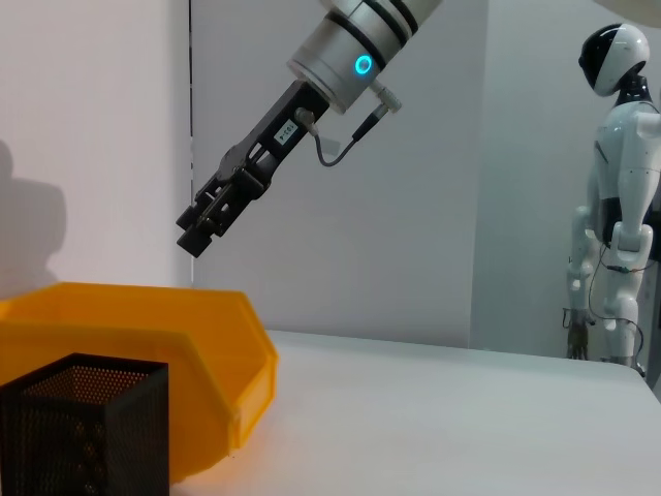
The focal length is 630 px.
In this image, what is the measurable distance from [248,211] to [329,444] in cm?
44.6

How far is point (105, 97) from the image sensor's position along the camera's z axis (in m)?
0.710

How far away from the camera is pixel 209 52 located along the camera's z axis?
894mm

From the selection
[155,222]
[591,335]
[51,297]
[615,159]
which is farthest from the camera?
[591,335]

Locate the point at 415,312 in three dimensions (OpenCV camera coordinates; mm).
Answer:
(130, 87, 883)

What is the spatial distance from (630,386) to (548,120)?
2.062m

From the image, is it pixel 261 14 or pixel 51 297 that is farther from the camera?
pixel 261 14

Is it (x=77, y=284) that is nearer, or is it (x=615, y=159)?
(x=77, y=284)

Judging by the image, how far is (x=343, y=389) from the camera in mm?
677

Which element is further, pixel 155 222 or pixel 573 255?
pixel 573 255

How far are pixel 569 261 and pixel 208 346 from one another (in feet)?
6.992

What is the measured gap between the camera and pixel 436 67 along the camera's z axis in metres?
0.835

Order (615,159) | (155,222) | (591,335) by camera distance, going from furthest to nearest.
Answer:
(591,335)
(615,159)
(155,222)

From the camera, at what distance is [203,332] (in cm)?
58.4

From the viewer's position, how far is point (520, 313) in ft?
8.784

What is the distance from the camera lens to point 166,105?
843mm

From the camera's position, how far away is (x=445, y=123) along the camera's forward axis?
843mm

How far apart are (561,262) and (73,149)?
2.321 metres

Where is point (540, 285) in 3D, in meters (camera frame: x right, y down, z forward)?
(0.909, 0.146, 2.644)

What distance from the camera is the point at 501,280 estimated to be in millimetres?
2681

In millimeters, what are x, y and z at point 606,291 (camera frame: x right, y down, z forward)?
(810, 118, 1814)

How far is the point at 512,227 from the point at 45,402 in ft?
8.171

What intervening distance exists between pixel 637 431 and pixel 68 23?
26.77 inches
